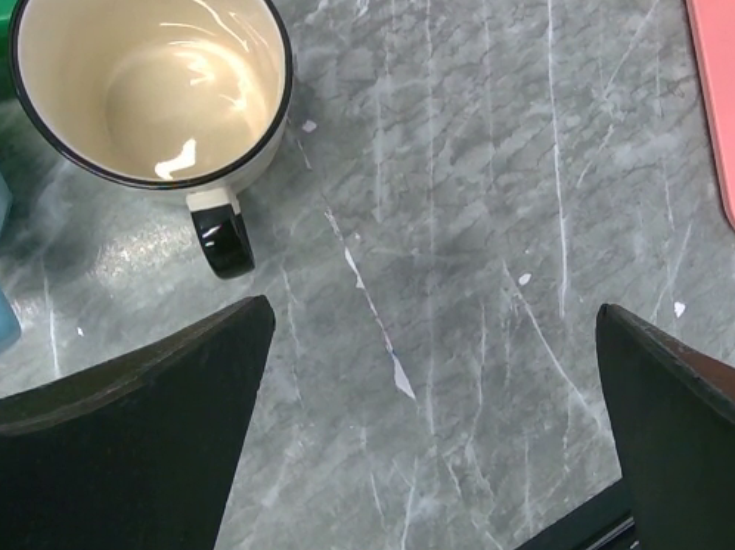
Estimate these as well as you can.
Holding the black-rimmed cream mug still, which way must the gripper be shifted, right or left as the camera sees it, to end up at the black-rimmed cream mug? -> Left.
If the gripper must move toward the black-rimmed cream mug, should it shift left or right in the camera image? -> Left.
